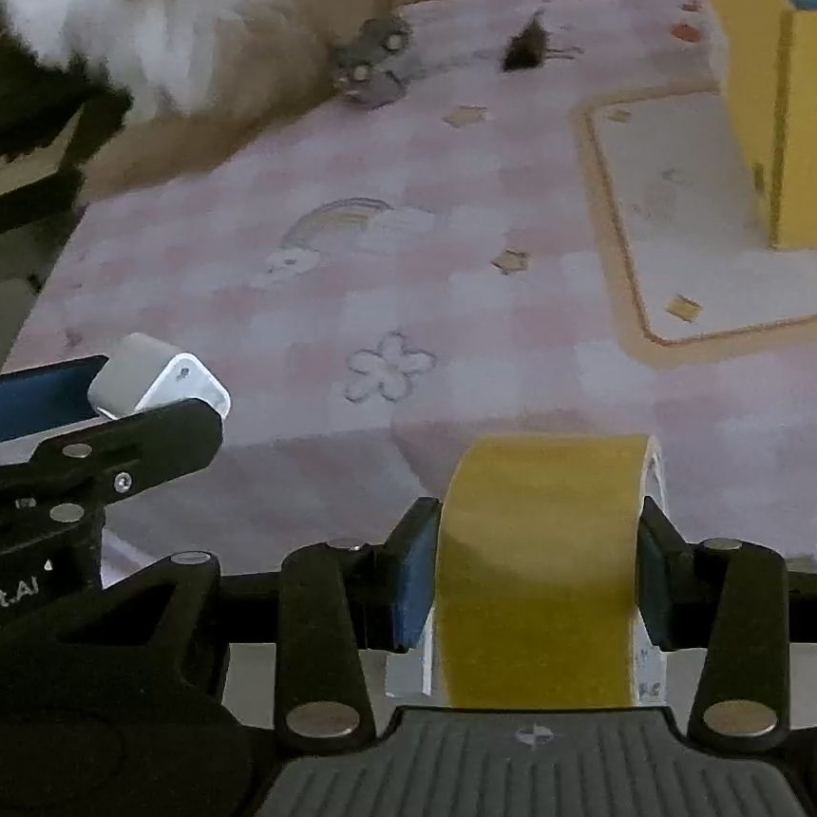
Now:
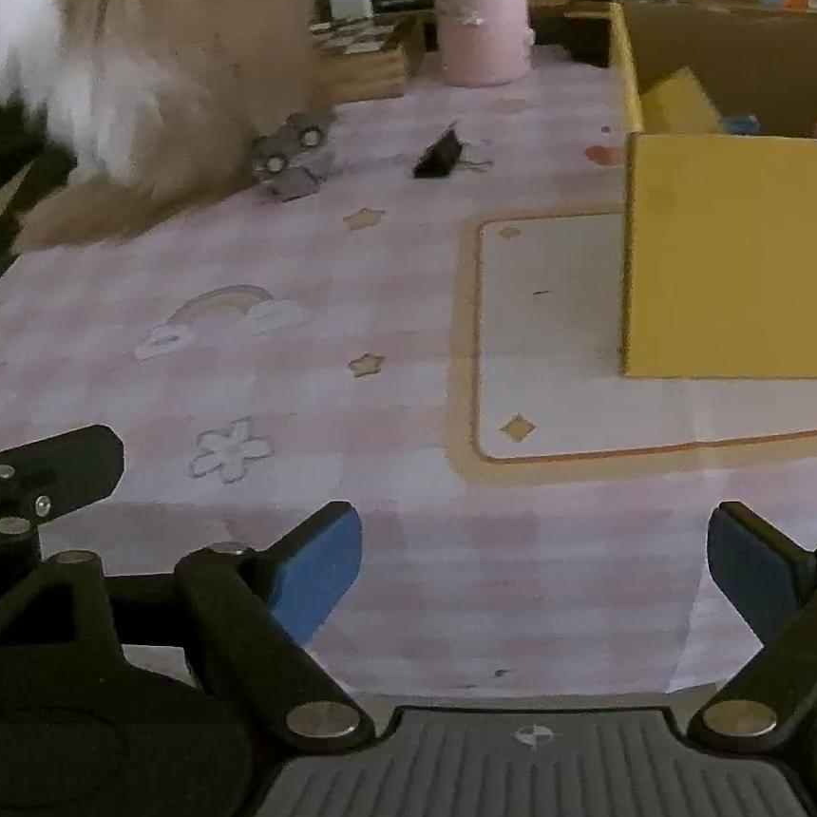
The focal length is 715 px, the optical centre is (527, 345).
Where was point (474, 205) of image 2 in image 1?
[576, 92]
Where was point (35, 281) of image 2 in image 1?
[116, 228]
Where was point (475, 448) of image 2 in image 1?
[647, 333]
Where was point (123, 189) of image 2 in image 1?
[200, 118]
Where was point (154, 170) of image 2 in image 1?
[236, 93]
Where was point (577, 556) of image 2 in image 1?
[756, 429]
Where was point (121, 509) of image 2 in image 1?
[282, 447]
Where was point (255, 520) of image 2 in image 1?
[432, 438]
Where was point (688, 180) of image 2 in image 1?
out of view
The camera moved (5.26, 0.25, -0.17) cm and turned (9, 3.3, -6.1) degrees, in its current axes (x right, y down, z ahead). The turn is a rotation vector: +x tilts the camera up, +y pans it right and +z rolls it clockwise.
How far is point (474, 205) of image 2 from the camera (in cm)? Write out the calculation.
Same point in image 1: (576, 92)
Lens distortion: too large to triangulate
Depth ≈ 45.2 cm
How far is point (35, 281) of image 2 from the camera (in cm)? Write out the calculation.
Same point in image 1: (116, 228)
Lens distortion: too large to triangulate
Depth ≈ 42.7 cm
